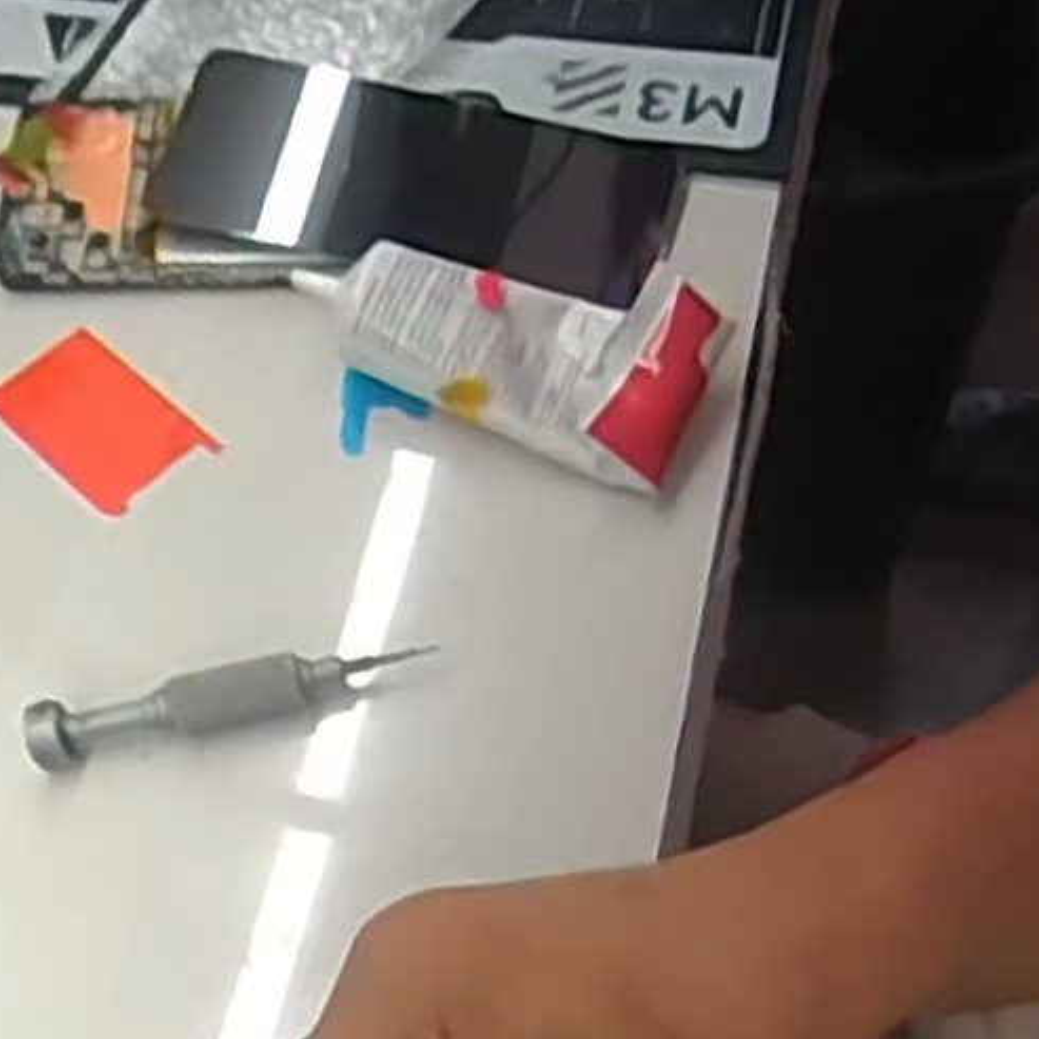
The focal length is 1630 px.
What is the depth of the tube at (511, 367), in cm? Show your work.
Edge pixels: (295, 275), (681, 445)
Actual size across the line of sight ≈ 12.4 cm
Size in the image = √((681 − 295)² + (445 − 275)²) = 422 px
Depth = focal length × actual size / size in the image = 1630 × 12.4 / 422 = 47.9 cm
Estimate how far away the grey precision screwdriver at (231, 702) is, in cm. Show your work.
Edge pixels: (22, 731), (437, 649)
Actual size across the line of sight ≈ 11.5 cm
Size in the image = √((437 − 22)² + (731 − 649)²) = 423 px
Depth = focal length × actual size / size in the image = 1630 × 11.5 / 423 = 44.3 cm
